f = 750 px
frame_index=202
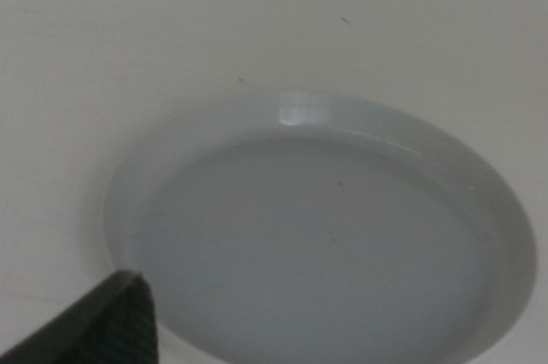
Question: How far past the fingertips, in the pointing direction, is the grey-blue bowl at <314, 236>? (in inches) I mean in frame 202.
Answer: 7.9

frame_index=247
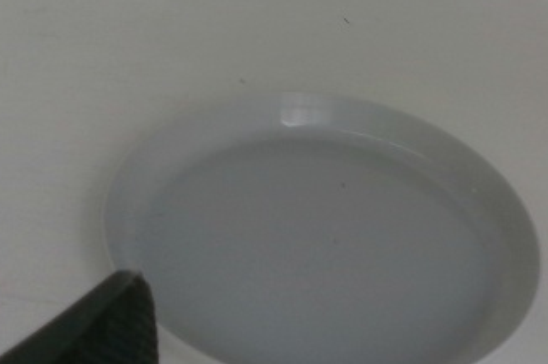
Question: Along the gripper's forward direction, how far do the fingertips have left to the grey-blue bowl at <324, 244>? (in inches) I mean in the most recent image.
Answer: 7.7

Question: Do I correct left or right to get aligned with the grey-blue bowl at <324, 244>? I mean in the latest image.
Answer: left

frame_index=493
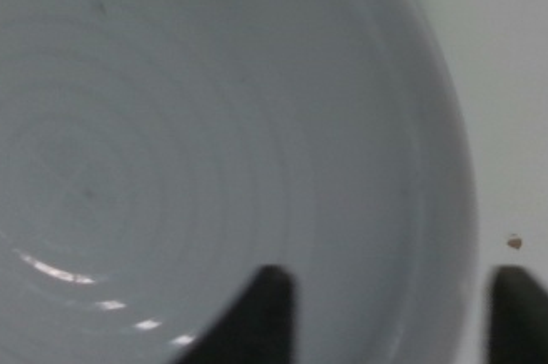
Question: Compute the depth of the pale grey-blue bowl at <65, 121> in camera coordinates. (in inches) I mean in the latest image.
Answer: 6.7

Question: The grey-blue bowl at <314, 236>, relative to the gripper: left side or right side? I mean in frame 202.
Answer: left

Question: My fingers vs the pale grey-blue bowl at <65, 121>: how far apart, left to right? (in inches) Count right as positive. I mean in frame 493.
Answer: -2.8

